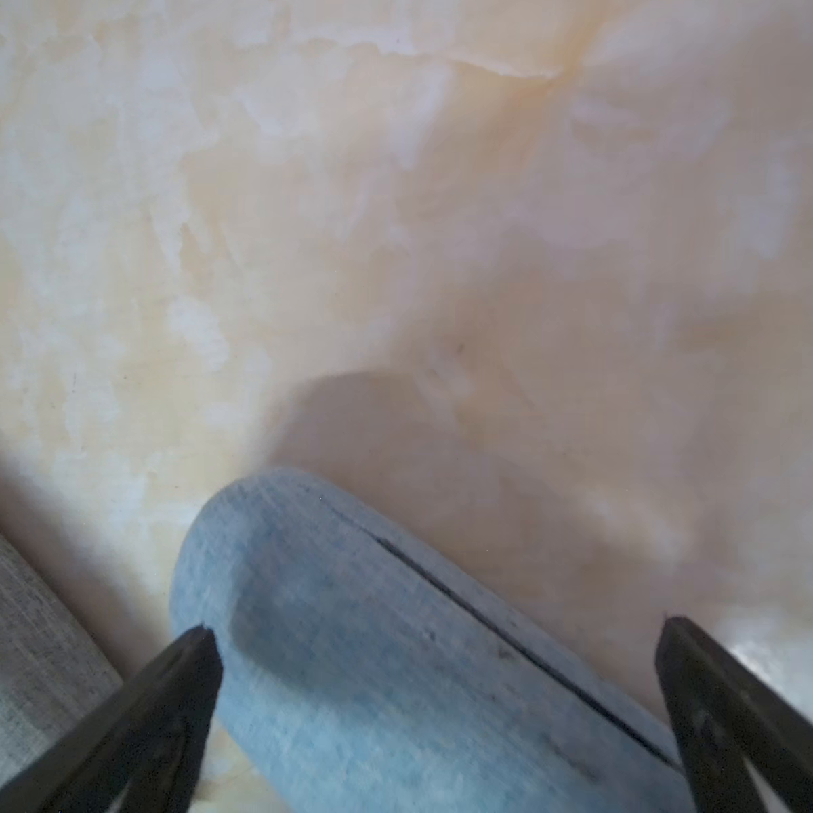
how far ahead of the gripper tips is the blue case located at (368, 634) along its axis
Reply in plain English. Roughly 0.5 centimetres.
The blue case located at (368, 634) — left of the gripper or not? yes
